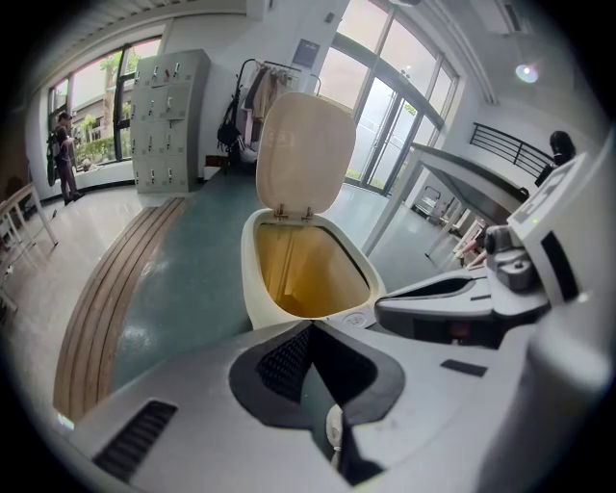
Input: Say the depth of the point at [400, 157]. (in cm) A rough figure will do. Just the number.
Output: 274
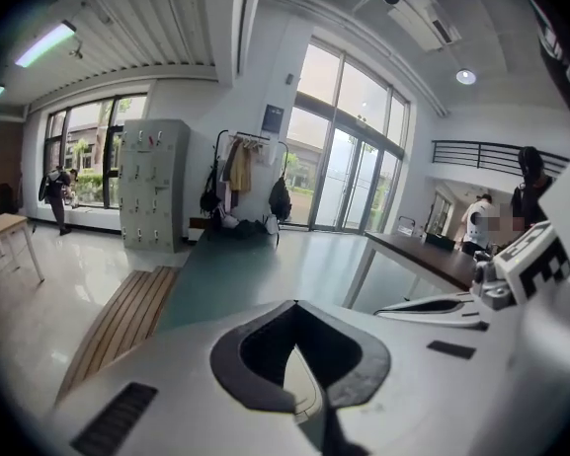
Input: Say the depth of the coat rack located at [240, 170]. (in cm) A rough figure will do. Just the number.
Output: 185
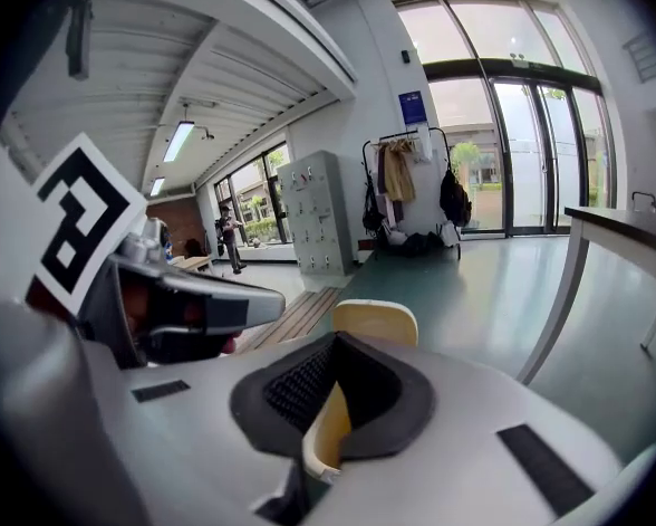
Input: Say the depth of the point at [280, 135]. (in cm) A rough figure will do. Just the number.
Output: 259
